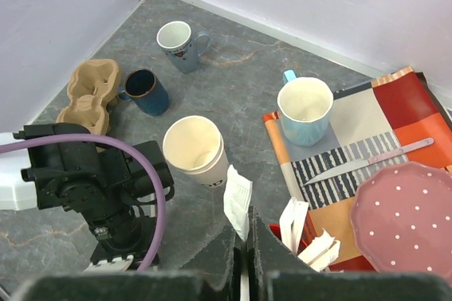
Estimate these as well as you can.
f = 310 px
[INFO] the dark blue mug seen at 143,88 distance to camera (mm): 611
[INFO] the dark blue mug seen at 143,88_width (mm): 64
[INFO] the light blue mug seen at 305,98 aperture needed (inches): 3.2
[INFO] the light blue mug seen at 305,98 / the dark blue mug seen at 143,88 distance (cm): 31.9
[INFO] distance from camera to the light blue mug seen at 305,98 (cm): 52.0
